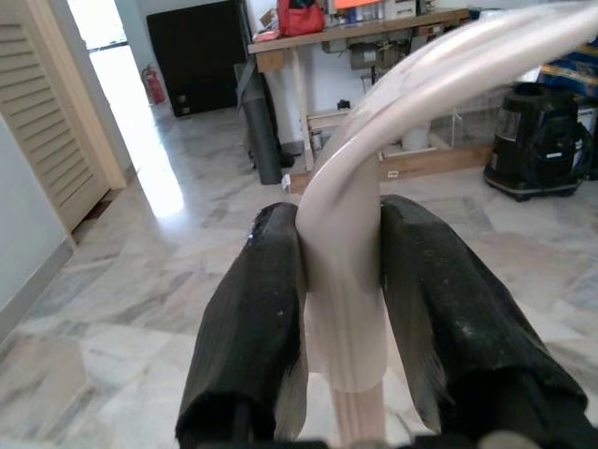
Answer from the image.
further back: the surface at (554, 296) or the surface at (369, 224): The surface at (554, 296).
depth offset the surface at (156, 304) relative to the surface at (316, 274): 1.203m.
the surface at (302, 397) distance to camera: 0.072m.
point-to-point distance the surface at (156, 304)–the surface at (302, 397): 1.340m.
